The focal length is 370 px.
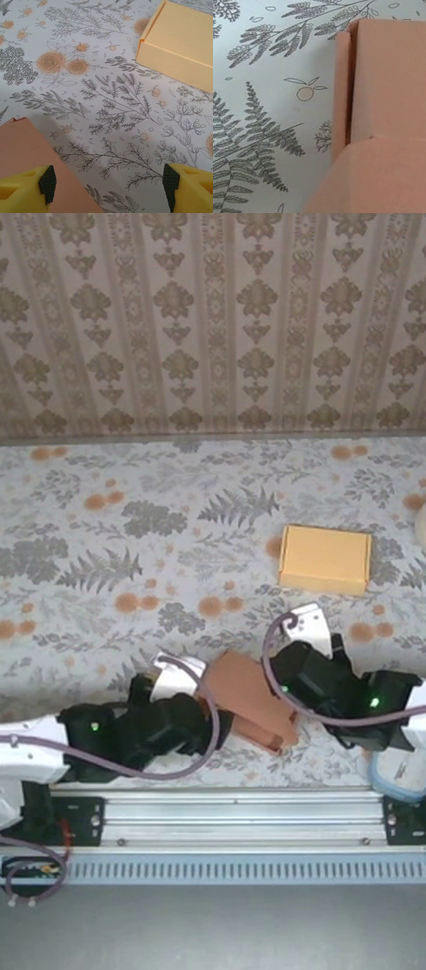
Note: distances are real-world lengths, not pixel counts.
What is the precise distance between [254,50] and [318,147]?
6.6cm

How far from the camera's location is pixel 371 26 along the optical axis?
16.2 cm

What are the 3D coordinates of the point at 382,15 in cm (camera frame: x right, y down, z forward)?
(3.6, -5.2, 21.2)

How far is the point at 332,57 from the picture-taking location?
0.201m

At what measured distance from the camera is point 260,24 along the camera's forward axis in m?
0.212

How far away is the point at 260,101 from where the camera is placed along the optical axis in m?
0.191

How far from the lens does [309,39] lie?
20.7 centimetres

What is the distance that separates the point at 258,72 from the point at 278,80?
0.012 meters

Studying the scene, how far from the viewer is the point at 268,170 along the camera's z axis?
0.175 m

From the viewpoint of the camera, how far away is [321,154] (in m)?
0.178

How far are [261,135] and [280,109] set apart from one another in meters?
0.017

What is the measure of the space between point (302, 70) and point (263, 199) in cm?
7.0

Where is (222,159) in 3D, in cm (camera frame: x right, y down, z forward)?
(-4.6, 2.5, 17.9)

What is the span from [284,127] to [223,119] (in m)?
0.031

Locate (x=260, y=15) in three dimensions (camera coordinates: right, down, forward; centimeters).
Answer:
(-3.3, -5.1, 21.4)

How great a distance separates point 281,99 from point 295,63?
0.072ft

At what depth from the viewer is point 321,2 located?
0.712ft

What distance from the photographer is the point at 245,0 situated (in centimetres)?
21.9
